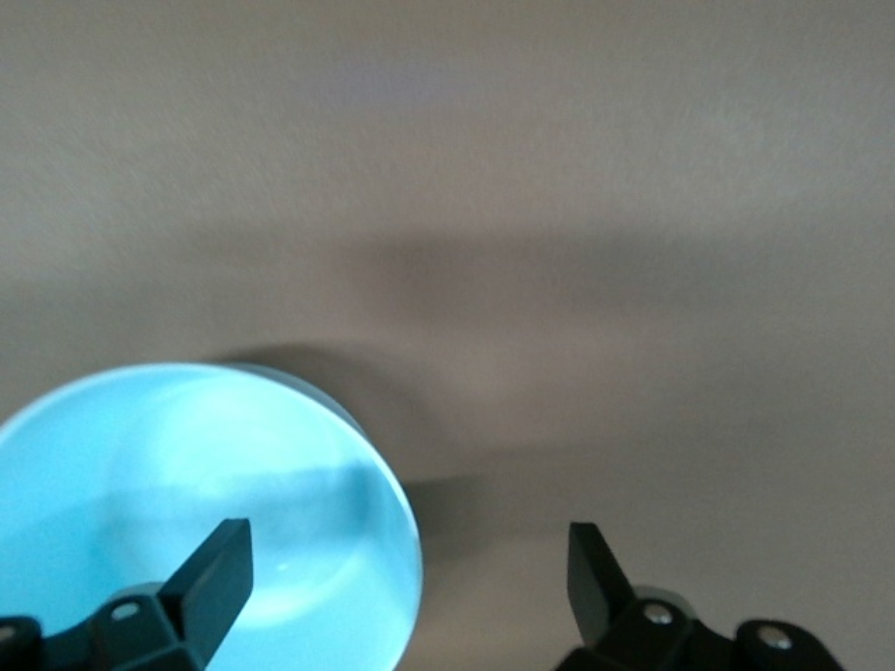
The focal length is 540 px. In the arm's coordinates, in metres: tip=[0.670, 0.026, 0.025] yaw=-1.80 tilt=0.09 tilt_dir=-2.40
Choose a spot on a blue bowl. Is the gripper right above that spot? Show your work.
Blue bowl: pixel (129, 462)
Spot straight below the gripper: (415, 534)
Error right in the image: about -0.092 m
Error up in the image: about 0.019 m
Image right, in the arm's axes = (cos(yaw), sin(yaw)) = (cos(-1.80), sin(-1.80)) = (-0.227, -0.974)
Image up, in the arm's axes = (-sin(yaw), cos(yaw)) = (0.974, -0.227)
Move = error right * image right + error up * image up = -0.092 * (-0.227, -0.974) + 0.019 * (0.974, -0.227) = (0.039, 0.085) m
New position = tip + move = (0.670, 0.026) + (0.039, 0.085) = (0.709, 0.111) m
Distance to move = sqrt(0.039^2 + 0.085^2) = 0.094 m
Lined up (within 0.02 m)? 0.094 >= 0.02, so no
